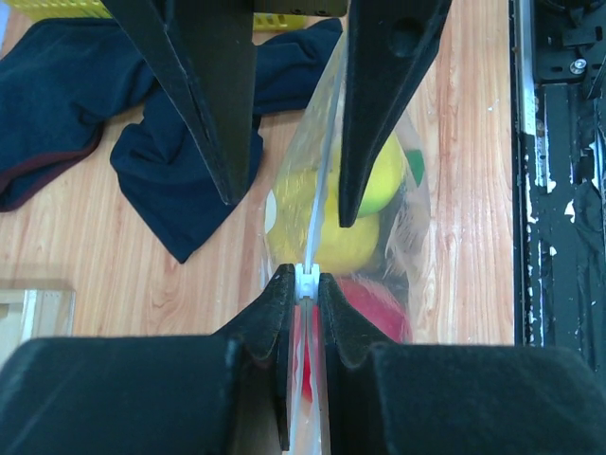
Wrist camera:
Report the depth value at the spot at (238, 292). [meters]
The camera is 0.400 metres from the spot at (238, 292).
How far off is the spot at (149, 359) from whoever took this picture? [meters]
About 0.033 metres.
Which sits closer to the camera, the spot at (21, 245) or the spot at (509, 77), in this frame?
The spot at (509, 77), I think.
